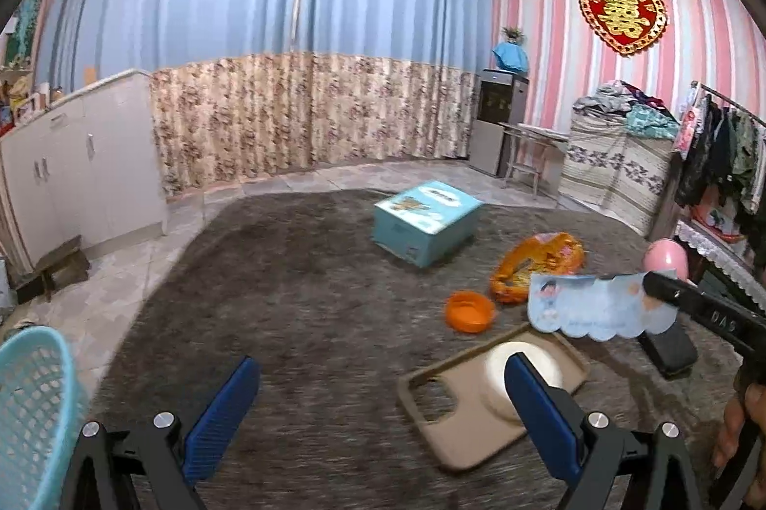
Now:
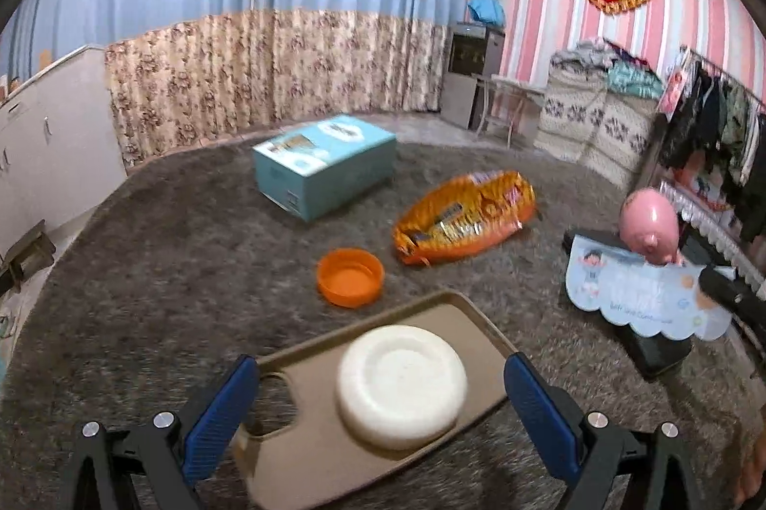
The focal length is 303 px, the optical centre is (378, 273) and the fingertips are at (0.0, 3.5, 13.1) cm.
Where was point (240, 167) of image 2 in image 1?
[344, 217]
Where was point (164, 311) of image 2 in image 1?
[321, 334]
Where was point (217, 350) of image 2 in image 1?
[384, 364]
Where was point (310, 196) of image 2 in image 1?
[431, 249]
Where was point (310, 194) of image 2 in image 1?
[431, 248]
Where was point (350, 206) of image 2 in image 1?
[451, 258]
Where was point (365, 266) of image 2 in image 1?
[478, 304]
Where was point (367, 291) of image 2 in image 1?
[483, 321]
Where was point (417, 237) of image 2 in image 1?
[508, 283]
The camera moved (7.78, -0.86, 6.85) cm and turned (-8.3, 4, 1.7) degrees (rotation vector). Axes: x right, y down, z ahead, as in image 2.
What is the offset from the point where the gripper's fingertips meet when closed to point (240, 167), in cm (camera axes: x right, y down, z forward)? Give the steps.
Same point in image 1: (344, 217)
Lens distortion: too large to triangulate
Depth ≈ 28.2 cm
Right of the camera ≈ -14.6 cm
Down from the camera ≈ -11.2 cm
Offset = (right, down, depth) − fingertips = (-14.6, -11.2, 28.2) − (0.0, 3.5, 13.1) = (-14.6, -14.7, 15.1) cm
Would the fingertips close on that exact spot? no
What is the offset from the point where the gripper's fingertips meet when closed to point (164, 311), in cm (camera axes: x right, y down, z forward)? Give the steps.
Same point in image 1: (321, 334)
Lens distortion: too large to triangulate
Depth ≈ 15.4 cm
Right of the camera ≈ -13.5 cm
Down from the camera ≈ 2.4 cm
Offset = (right, down, depth) − fingertips = (-13.5, 2.4, 15.4) − (0.0, 3.5, 13.1) = (-13.5, -1.1, 2.3) cm
Would the fingertips close on that exact spot? no
